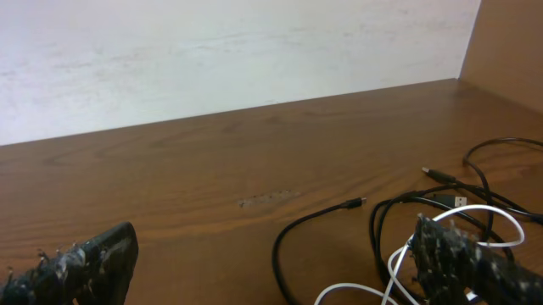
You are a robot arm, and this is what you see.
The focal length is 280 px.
How far does point (314, 24) lie from the point of view of this shot (cm)? Tell me briefly.
That's 55.0 cm.

How much farther off is point (315, 150) than point (126, 261) (cm)? Tell me briefly.
Point (315, 150) sits 36.4 cm further back.

Compute the depth of point (199, 231) in camera coordinates. Give it in cm. Tell me briefly.
That's 32.7 cm.

Depth of point (344, 86) from the viewer (cm)? Tell me briefly.
I'd say 63.2 cm.

what depth is point (272, 257) at
Give it in cm. Tell me briefly.
Point (272, 257) sits about 28.6 cm away.

camera to point (47, 98) distance pls
Give it in cm. Tell me briefly.
Around 53.4 cm.

Report the point-to-point distance between point (199, 231) and point (126, 261). Give it in cm. Tell me briefly.
About 24.8 cm, straight-line.

